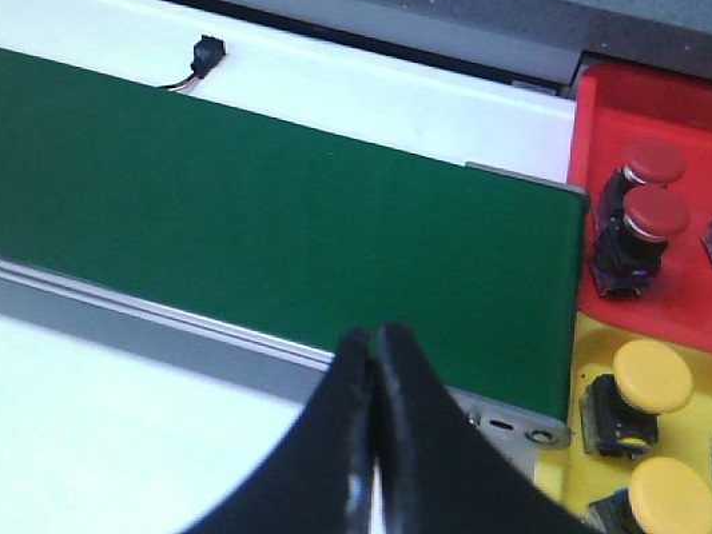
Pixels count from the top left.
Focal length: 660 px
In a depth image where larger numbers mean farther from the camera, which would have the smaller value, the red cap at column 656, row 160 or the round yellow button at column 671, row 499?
the round yellow button
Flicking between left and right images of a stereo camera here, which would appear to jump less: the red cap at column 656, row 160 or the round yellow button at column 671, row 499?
the red cap
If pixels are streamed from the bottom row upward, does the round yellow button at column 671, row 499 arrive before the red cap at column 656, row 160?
yes
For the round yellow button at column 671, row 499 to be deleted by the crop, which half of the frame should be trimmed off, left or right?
right
